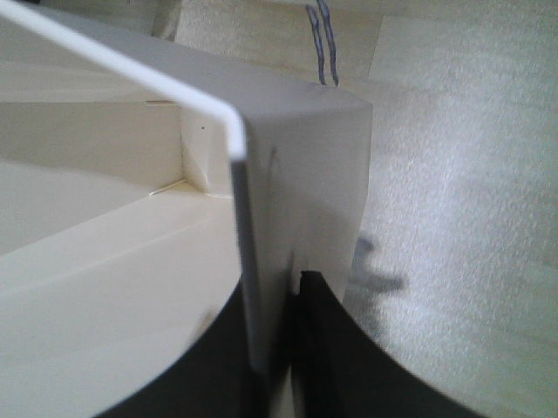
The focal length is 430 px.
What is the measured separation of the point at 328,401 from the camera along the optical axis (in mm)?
60

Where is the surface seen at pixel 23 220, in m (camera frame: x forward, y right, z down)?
(0.393, -0.231, 0.024)

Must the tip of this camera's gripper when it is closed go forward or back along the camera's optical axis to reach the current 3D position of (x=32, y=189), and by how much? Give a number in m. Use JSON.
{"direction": "forward", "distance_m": 0.269}

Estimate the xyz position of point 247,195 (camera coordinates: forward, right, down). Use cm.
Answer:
(6.7, -0.5, 0.0)

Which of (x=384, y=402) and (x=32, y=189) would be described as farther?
(x=32, y=189)

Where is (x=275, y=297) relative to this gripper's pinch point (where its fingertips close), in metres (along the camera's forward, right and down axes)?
(-0.016, -0.001, -0.005)

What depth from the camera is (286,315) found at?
0.10 metres

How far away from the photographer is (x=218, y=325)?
8.5cm

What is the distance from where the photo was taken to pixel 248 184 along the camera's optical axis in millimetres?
65

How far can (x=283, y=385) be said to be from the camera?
0.371ft

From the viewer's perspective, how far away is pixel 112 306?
1.009 ft

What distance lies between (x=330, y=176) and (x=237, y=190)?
0.08 metres

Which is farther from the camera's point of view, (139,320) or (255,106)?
(139,320)

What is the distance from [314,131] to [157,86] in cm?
4.6

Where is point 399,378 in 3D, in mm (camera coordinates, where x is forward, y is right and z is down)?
(66, 18, 28)

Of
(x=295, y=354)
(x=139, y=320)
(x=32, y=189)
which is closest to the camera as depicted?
(x=295, y=354)

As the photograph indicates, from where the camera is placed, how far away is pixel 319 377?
68mm

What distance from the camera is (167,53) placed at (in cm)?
11.4

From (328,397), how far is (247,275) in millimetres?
41

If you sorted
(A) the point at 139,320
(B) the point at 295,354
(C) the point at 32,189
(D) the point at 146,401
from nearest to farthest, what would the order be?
1. (D) the point at 146,401
2. (B) the point at 295,354
3. (A) the point at 139,320
4. (C) the point at 32,189

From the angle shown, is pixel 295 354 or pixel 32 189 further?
pixel 32 189

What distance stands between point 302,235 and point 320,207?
2.1cm

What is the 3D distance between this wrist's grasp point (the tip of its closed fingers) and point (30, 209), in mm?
353

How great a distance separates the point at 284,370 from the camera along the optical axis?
11.0 cm

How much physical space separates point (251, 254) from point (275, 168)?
0.055 feet

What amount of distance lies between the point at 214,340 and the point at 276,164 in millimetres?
35

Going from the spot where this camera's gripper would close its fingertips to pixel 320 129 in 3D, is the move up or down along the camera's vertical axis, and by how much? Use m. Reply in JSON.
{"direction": "up", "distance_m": 0.047}
